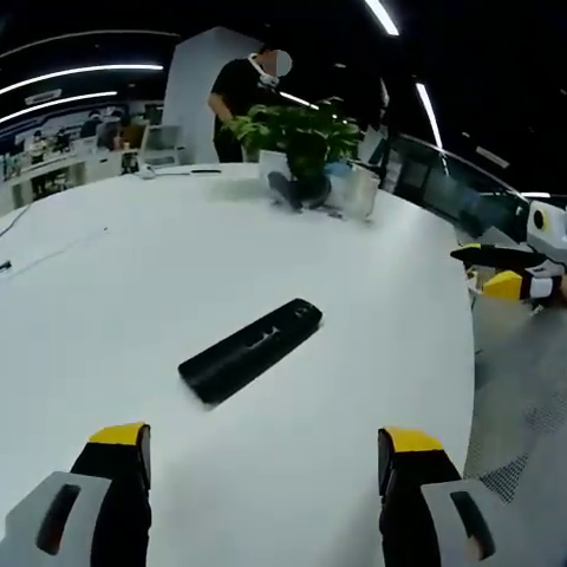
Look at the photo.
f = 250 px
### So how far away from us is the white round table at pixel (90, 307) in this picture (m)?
0.224 m

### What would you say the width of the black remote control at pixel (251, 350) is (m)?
0.044 m

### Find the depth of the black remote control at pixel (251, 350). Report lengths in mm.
208 mm

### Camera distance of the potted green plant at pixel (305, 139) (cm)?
53.4 cm

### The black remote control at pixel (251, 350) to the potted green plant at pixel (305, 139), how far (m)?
0.571 m

